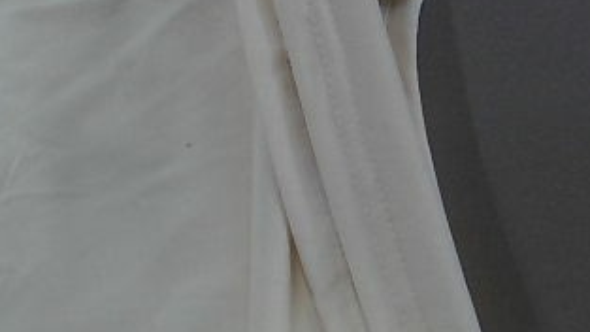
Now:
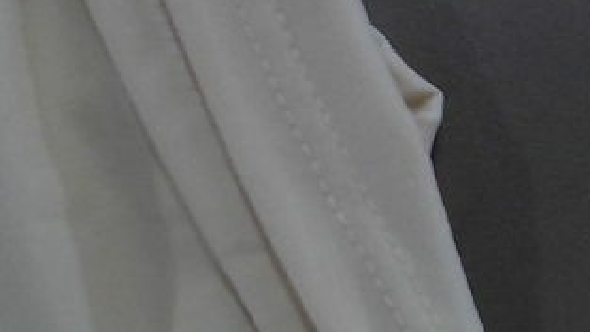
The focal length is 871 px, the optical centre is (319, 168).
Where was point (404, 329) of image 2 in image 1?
out of view
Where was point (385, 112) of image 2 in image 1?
out of view
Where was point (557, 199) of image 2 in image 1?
out of view
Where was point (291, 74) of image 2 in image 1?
out of view
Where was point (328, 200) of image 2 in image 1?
out of view
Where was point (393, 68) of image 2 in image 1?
out of view
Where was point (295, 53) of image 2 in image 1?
out of view
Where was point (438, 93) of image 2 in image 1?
out of view
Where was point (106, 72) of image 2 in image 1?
out of view
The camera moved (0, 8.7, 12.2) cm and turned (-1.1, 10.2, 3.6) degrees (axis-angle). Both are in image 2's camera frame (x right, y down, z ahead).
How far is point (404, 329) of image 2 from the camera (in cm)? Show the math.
Same point in image 1: out of view, so can't triangulate
Depth ≈ 16.3 cm
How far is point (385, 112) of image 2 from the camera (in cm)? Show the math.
Same point in image 1: out of view, so can't triangulate
Depth ≈ 16.4 cm
